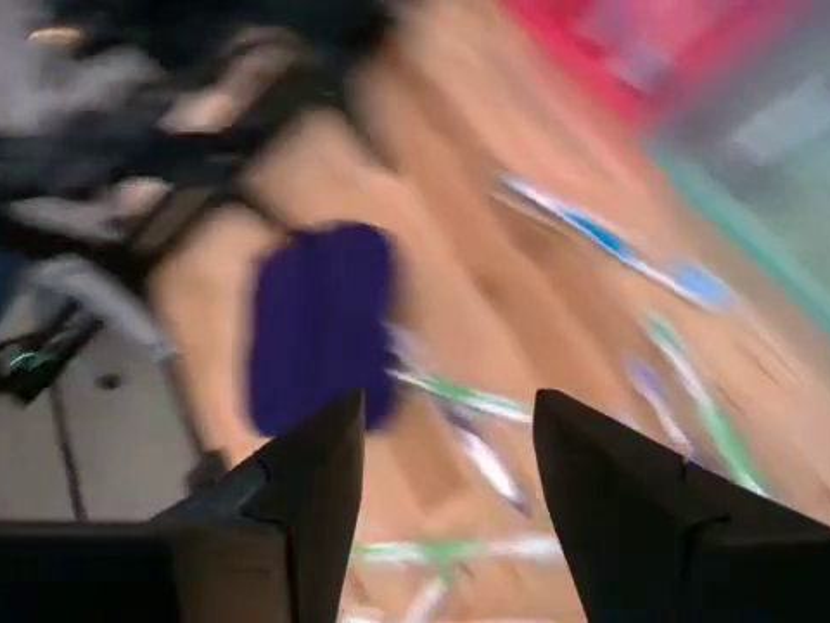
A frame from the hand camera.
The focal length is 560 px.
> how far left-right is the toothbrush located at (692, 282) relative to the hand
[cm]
right: 18.2
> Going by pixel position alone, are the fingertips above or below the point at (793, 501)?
above
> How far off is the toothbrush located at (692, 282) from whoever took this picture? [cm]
36.6
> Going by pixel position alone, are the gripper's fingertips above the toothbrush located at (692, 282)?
no
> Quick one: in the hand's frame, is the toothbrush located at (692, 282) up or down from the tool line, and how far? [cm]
down: 5.4
